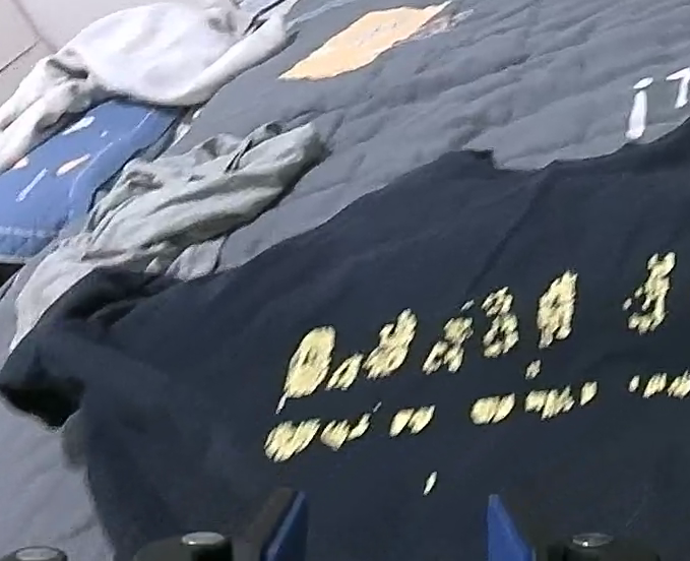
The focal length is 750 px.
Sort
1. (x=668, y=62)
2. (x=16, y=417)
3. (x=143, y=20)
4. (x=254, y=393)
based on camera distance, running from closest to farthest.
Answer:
1. (x=254, y=393)
2. (x=668, y=62)
3. (x=16, y=417)
4. (x=143, y=20)

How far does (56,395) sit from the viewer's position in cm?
40.6

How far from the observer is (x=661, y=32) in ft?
1.71

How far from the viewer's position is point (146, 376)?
0.37m

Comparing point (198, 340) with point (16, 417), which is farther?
point (16, 417)

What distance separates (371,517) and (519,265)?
12.9cm

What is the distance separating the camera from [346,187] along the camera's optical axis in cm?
55.6

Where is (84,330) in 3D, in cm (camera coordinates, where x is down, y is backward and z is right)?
(2.7, -41.0, -14.8)

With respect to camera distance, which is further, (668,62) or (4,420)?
(4,420)

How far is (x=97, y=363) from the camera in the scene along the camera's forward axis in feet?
1.25

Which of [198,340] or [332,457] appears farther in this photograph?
[198,340]

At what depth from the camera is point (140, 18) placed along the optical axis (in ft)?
4.07

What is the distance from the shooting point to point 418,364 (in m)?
0.32

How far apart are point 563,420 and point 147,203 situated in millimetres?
424

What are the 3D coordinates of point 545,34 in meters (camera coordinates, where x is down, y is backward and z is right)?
(-0.221, -0.630, 0.175)

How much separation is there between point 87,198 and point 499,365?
2.599ft

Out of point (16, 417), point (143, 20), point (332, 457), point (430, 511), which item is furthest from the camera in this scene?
point (143, 20)

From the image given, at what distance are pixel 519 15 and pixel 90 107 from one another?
0.77 metres

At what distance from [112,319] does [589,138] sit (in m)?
0.31

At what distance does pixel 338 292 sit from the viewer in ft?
1.24

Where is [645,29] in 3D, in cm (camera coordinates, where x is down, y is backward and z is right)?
(-20.0, -53.6, 23.2)

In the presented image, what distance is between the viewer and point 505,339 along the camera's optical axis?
0.31m

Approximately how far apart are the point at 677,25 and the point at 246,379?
421 mm
